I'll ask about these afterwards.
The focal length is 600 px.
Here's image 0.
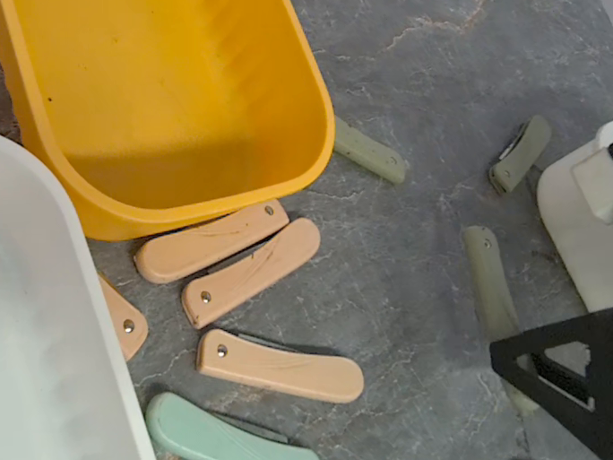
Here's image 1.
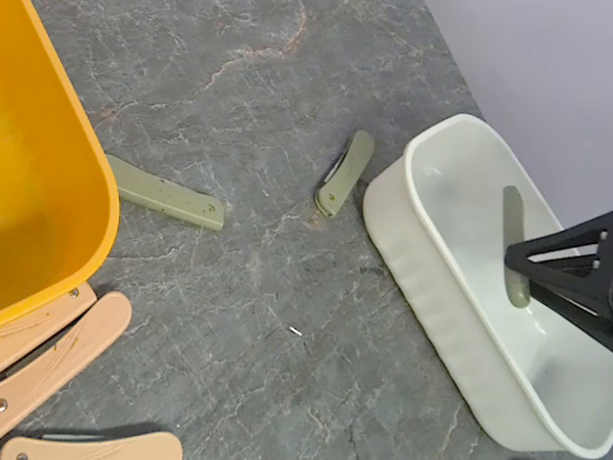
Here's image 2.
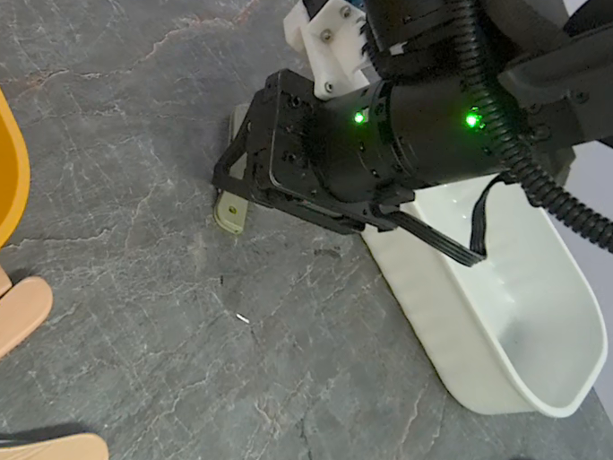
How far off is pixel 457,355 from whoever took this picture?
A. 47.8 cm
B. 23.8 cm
A. 47.8 cm

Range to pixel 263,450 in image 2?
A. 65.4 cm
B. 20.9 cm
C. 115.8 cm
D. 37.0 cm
D. 37.0 cm

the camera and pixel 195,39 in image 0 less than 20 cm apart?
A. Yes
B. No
B. No

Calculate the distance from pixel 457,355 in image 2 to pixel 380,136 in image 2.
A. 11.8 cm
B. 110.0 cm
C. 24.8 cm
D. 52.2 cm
C. 24.8 cm

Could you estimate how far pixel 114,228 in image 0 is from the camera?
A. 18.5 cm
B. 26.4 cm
B. 26.4 cm

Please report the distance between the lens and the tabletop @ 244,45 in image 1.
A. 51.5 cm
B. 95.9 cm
A. 51.5 cm

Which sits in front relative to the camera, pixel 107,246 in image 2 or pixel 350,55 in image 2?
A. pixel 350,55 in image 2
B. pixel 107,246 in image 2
A. pixel 350,55 in image 2

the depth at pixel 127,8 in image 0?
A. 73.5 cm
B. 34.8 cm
B. 34.8 cm

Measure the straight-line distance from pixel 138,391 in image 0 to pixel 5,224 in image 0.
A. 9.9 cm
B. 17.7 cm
A. 9.9 cm

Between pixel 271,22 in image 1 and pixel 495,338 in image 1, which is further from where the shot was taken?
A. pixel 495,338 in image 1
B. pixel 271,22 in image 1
B. pixel 271,22 in image 1

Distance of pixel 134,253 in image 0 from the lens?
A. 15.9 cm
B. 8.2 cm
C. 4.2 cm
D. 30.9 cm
D. 30.9 cm

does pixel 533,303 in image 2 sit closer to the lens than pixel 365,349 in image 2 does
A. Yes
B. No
B. No

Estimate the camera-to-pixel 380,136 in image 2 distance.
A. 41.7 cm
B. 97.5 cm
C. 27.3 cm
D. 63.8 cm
C. 27.3 cm

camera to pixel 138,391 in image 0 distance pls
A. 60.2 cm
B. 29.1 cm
B. 29.1 cm

